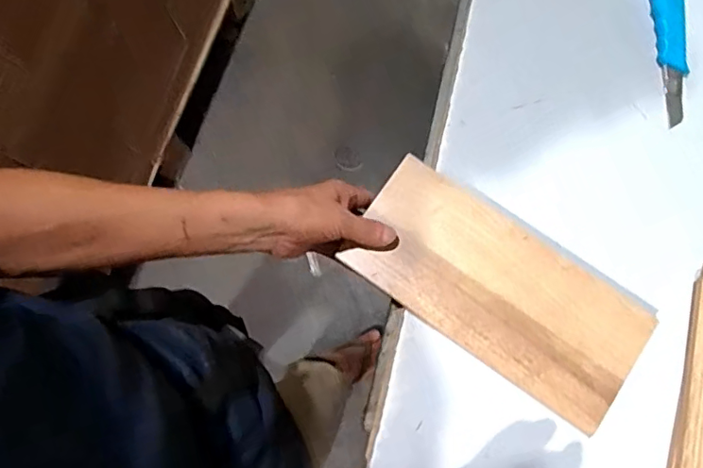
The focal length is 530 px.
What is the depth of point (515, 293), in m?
0.520
